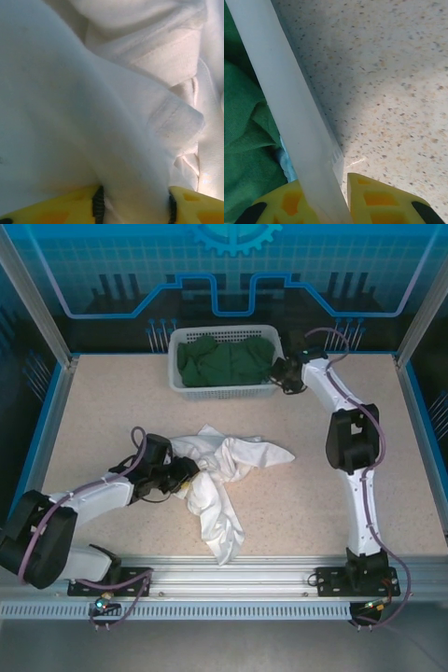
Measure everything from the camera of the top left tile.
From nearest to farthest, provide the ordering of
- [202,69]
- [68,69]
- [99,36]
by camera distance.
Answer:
[68,69]
[99,36]
[202,69]

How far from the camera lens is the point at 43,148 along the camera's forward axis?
0.291 feet

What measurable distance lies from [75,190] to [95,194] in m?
0.01

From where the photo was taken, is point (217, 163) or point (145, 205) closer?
point (145, 205)

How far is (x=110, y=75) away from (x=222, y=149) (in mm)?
91

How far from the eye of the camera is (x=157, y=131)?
9.2cm

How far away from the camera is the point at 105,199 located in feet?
0.28

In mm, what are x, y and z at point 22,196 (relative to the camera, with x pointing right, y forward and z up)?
(-36, 92, -35)

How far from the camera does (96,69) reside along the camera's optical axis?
7.8cm

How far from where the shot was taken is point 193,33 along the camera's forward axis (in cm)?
8.7

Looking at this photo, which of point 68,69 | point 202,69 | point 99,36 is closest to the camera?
point 68,69

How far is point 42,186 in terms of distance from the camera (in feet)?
0.30

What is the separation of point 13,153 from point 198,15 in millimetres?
92

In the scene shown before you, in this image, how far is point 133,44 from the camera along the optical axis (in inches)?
3.46

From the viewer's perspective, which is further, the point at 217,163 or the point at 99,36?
the point at 217,163

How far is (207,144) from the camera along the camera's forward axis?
5.30 inches

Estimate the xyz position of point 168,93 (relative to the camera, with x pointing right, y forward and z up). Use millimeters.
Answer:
(24, 93, 8)

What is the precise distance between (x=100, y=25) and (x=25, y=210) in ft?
0.24

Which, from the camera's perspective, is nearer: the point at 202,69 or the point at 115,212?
the point at 115,212

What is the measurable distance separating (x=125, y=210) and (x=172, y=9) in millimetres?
80

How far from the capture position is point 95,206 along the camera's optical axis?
0.244 ft

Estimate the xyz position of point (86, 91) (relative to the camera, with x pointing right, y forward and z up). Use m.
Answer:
(-0.008, 0.074, 0.007)

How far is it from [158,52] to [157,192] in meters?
0.06
